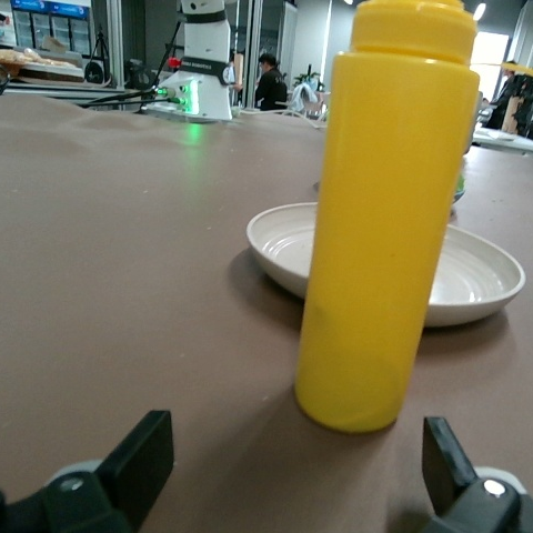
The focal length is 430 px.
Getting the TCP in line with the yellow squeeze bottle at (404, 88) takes 3.0 cm right and 11.3 cm up.
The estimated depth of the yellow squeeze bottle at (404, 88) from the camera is 11.3 cm.
